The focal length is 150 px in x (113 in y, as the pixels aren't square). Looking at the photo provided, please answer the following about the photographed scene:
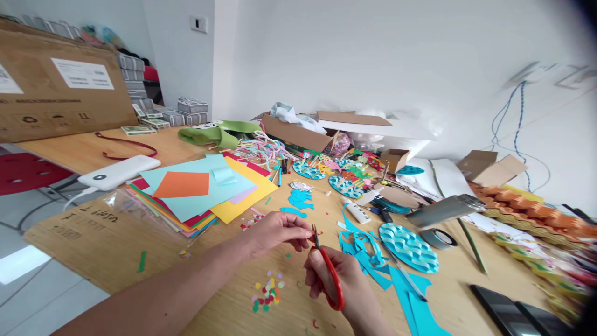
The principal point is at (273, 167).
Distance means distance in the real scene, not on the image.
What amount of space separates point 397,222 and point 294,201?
0.37 meters

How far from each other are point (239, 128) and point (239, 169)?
26.7 cm

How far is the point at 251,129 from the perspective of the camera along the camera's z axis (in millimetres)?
615

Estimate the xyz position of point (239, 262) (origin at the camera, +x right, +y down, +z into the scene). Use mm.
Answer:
(-48, 180, 208)

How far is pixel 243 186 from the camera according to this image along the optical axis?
0.42 meters

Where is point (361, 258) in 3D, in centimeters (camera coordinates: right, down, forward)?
(20.1, 27.3, 33.0)

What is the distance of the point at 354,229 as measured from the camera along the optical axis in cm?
40.2

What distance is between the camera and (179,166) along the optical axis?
1.440 ft

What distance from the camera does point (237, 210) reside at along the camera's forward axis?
1.163 ft

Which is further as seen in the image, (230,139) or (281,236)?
(230,139)

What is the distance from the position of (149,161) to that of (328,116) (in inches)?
31.19

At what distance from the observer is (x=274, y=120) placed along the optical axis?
0.62 m

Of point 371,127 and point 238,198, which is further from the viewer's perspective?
point 371,127

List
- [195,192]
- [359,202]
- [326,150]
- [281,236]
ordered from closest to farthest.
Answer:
[281,236] → [195,192] → [359,202] → [326,150]

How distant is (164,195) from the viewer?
0.34 metres

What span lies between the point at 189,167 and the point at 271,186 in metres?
0.26

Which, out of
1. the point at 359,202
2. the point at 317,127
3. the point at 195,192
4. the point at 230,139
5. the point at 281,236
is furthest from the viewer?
the point at 317,127

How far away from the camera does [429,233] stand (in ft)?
1.43

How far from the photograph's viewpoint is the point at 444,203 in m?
0.44

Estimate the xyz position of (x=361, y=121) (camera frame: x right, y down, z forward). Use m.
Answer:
(0.445, -0.306, 0.732)

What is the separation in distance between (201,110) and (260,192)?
64.2 cm

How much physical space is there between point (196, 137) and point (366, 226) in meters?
0.70

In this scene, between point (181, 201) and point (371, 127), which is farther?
point (371, 127)
